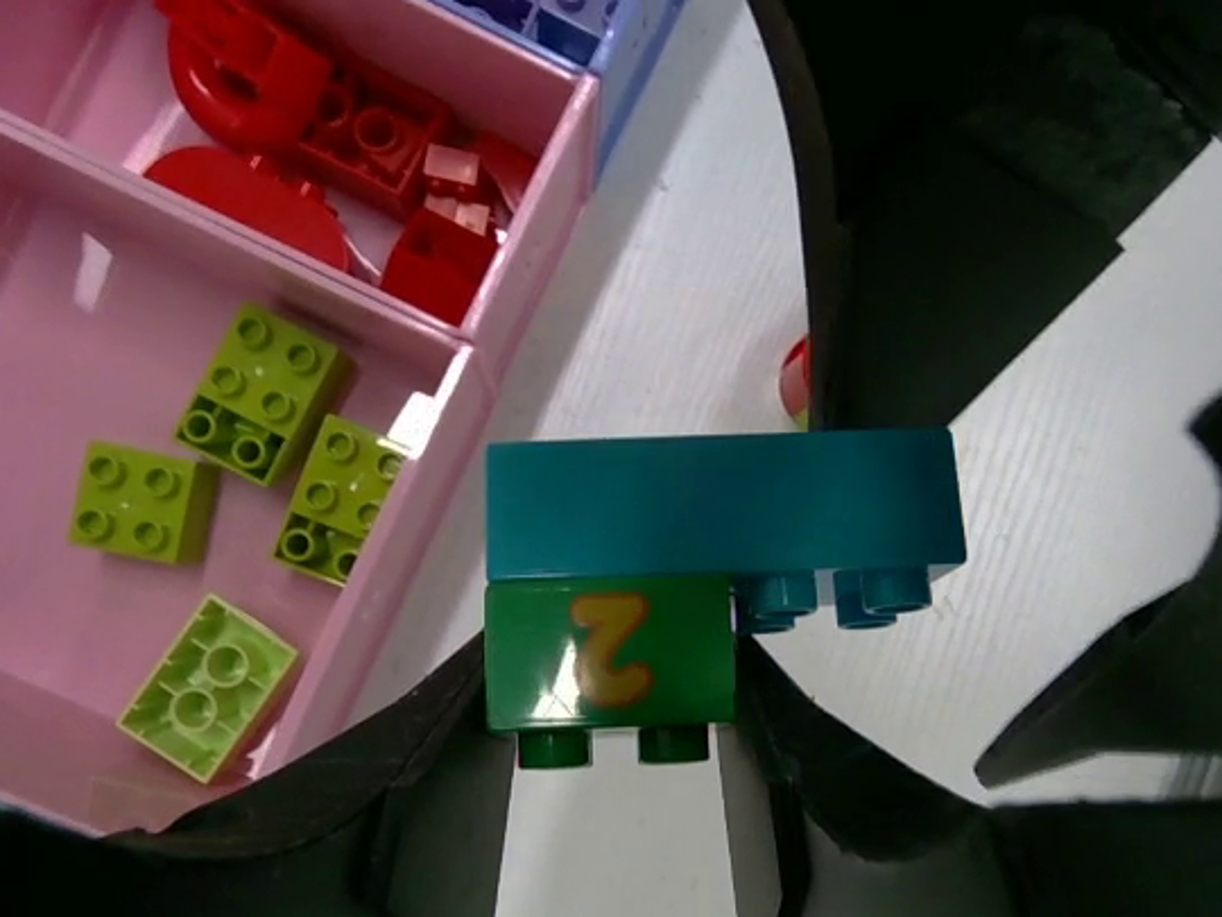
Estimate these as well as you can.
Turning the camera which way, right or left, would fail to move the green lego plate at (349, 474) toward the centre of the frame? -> right
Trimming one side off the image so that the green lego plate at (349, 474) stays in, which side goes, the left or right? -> right
